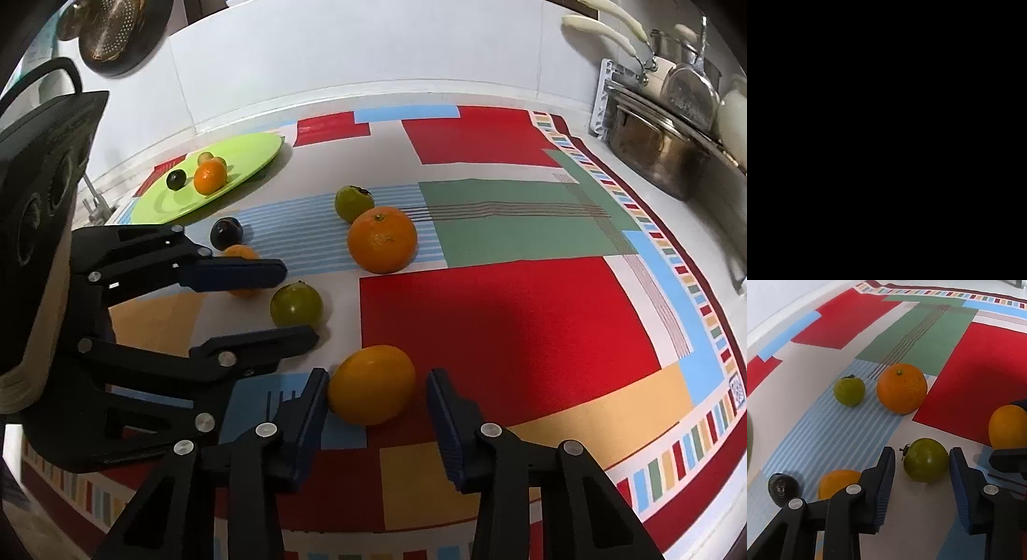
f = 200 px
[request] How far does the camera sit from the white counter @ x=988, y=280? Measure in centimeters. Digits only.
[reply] 36.5
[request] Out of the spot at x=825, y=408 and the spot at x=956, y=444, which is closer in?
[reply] spot at x=956, y=444
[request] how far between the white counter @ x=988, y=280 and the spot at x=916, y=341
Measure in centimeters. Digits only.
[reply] 36.8
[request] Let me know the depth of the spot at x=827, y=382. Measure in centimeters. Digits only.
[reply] 21.6
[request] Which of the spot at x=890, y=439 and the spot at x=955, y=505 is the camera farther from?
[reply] spot at x=890, y=439
